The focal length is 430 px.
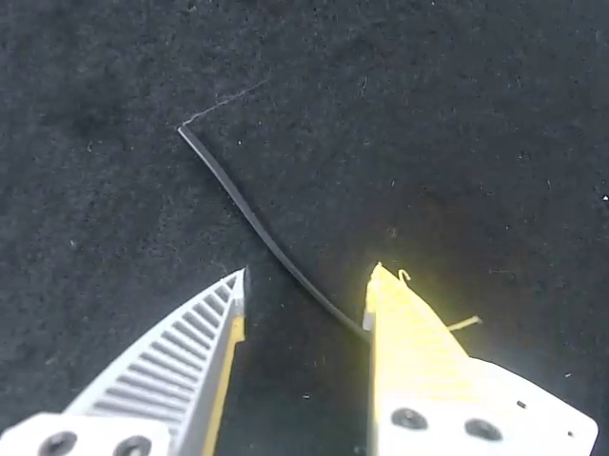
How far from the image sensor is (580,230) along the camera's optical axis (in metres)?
0.185

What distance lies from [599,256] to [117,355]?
195 millimetres

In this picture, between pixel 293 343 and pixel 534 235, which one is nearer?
pixel 293 343

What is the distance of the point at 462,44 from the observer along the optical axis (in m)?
0.187

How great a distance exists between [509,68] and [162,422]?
0.633ft

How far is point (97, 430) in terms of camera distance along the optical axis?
0.227 ft

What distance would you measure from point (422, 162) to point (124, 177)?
0.113 meters

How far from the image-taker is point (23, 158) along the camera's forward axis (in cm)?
14.5

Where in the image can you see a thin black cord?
(237, 195)

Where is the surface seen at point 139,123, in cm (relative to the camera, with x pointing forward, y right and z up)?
(15.4, -5.5, 3.5)

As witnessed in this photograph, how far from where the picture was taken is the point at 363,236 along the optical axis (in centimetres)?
16.5

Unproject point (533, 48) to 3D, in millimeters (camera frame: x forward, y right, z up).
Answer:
(195, 108, 77)

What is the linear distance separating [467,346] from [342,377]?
0.051 metres

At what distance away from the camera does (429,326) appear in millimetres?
96

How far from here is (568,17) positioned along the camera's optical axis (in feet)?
0.663

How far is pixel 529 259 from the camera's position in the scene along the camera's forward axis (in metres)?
0.178

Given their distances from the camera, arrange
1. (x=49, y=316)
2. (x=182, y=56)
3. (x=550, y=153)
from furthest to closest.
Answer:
(x=550, y=153) → (x=182, y=56) → (x=49, y=316)

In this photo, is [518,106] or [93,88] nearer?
[93,88]
